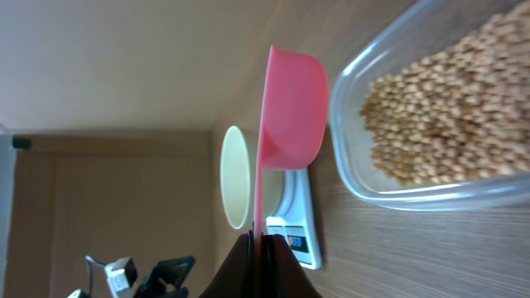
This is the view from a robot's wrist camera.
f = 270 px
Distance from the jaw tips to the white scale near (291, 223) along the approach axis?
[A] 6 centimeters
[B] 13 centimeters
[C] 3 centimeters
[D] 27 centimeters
D
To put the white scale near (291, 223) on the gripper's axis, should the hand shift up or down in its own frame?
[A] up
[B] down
B
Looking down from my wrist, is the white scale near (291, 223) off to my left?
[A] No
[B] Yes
A
